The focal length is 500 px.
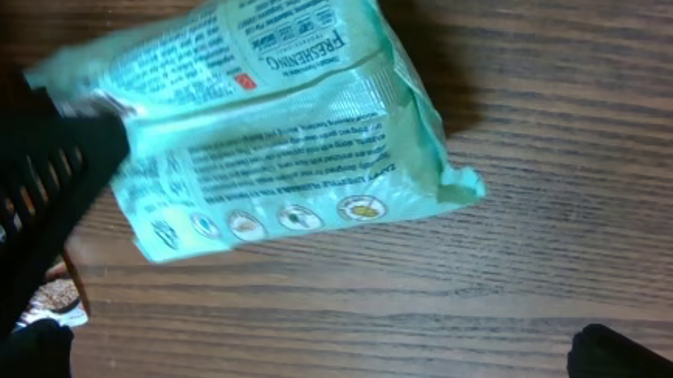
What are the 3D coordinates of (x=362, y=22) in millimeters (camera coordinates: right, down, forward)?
(6, -38, 112)

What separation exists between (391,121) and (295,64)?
0.088ft

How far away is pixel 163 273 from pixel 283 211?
92 mm

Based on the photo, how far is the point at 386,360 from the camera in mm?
206

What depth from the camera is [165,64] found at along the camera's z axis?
131 millimetres

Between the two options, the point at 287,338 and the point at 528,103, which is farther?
the point at 287,338

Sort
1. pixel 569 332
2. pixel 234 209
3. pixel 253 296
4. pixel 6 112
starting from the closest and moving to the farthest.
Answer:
1. pixel 6 112
2. pixel 234 209
3. pixel 569 332
4. pixel 253 296

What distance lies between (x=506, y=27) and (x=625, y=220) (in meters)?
0.07

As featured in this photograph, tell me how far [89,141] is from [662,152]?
0.529 feet

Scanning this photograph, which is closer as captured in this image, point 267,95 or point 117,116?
point 267,95

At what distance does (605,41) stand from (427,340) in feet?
0.40

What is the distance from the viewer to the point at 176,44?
0.13 metres

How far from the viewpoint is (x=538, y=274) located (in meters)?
0.17

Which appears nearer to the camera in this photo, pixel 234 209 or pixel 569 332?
pixel 234 209

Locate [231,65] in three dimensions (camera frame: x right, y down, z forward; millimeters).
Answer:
(-26, -31, 125)

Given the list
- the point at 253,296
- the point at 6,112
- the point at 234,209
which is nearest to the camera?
the point at 6,112

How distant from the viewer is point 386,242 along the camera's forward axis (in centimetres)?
17.4

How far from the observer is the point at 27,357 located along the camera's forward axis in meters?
0.08

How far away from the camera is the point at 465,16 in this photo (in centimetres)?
13.0

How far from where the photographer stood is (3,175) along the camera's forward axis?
4.88 inches

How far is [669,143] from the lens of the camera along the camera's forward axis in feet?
0.45

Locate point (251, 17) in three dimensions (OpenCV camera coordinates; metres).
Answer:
(-0.020, -0.041, 0.117)
